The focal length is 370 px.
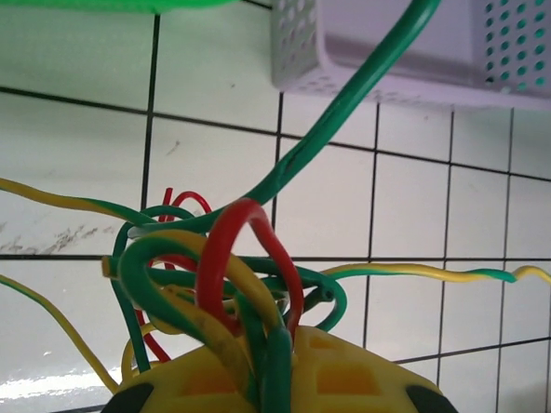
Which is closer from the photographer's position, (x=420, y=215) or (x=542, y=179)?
(x=420, y=215)

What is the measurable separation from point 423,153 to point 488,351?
0.791 ft

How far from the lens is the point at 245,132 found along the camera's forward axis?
28.5cm

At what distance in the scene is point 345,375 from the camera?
0.071 m

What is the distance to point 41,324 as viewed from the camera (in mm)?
227

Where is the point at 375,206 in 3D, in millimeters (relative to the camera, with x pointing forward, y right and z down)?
(341, 92, 0)

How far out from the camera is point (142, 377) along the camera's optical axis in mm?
67

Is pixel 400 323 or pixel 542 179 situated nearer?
pixel 400 323

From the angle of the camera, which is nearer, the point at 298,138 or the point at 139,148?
the point at 139,148

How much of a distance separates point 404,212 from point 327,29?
0.182m

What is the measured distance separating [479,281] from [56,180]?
41.7 centimetres

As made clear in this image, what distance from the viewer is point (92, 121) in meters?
0.239

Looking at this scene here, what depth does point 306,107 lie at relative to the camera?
0.308 metres

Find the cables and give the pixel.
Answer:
(229, 283)

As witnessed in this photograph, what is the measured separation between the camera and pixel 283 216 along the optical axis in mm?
299

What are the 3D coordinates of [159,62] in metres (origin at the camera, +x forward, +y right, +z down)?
(0.256, -0.081, -0.101)

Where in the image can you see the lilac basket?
[414, 49]

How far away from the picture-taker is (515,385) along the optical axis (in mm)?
436

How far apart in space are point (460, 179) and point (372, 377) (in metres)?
0.375
